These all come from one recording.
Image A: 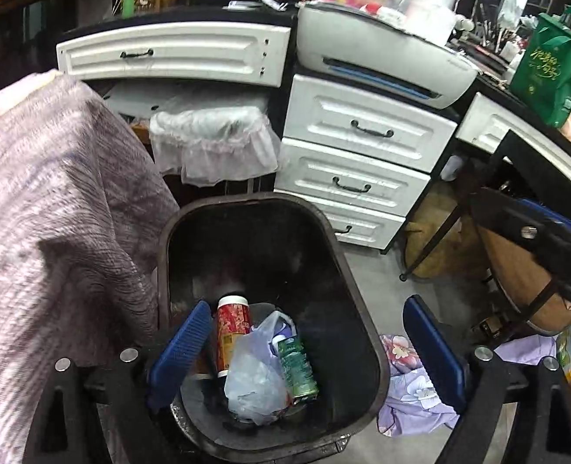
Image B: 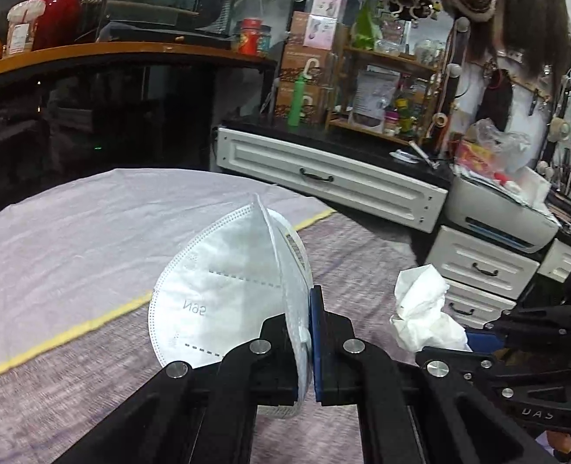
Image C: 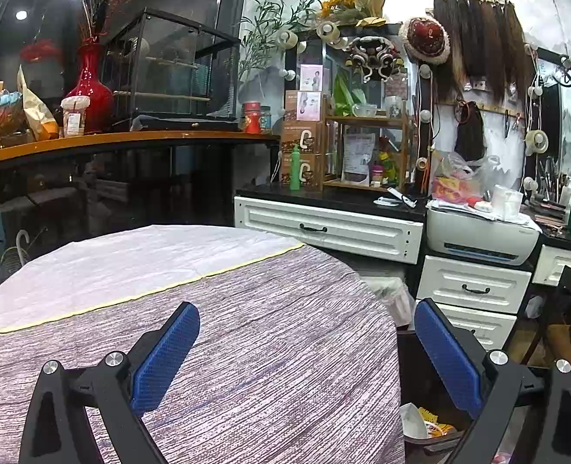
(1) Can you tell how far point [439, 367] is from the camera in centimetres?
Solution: 7.8cm.
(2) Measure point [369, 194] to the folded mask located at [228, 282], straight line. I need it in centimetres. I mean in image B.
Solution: 70.4cm.
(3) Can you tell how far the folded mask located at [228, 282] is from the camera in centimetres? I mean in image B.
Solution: 13.9cm.
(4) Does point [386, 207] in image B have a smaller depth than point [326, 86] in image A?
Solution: No.
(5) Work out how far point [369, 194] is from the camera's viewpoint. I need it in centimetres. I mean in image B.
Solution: 76.9cm.
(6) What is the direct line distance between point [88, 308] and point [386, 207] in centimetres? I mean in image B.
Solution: 76.6cm.
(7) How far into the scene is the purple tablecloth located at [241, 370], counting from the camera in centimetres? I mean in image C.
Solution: 25.7cm.
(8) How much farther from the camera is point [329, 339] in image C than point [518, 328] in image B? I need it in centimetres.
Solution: 17.8cm.
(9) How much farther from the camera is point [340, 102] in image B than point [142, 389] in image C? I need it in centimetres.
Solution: 87.9cm.
